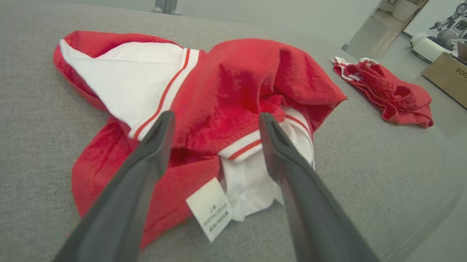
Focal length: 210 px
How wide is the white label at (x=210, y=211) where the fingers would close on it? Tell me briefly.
Approximately 2.6 centimetres.
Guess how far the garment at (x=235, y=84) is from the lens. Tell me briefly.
Around 16.4 centimetres.
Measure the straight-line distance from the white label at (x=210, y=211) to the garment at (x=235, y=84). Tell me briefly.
Around 9.3 centimetres, point to point.
